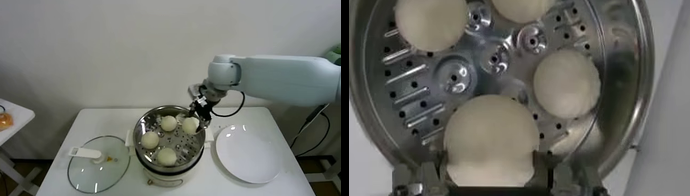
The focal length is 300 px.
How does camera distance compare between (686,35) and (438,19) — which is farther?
(686,35)

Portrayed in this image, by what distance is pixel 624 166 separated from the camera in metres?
0.564

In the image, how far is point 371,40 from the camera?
0.289 metres

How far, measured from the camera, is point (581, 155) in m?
0.348

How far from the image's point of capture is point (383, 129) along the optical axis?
27.8 cm

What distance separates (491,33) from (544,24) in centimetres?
6.6

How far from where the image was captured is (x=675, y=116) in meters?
0.554

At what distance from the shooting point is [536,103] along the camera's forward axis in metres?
0.351

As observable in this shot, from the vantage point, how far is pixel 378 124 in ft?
0.891

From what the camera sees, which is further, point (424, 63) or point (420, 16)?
point (424, 63)

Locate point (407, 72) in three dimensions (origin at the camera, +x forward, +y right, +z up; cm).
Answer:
(30.4, -11.8, 2.6)

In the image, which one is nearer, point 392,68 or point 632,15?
point 392,68

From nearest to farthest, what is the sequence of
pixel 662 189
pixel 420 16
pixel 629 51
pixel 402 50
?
pixel 420 16 < pixel 402 50 < pixel 629 51 < pixel 662 189

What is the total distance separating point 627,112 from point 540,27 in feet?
0.435

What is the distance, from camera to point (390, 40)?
0.300 m

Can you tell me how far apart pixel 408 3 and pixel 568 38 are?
0.191 m

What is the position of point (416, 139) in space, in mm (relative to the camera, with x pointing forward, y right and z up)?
(305, -107, -43)

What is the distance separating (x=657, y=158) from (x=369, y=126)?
18.97 inches

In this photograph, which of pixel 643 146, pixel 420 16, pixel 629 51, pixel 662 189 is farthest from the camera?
pixel 643 146

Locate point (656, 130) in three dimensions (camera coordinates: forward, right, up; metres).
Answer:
(0.575, 0.238, -0.057)

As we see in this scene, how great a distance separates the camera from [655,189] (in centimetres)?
53.0

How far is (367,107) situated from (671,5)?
1.958ft

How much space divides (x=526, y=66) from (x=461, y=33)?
0.084 m
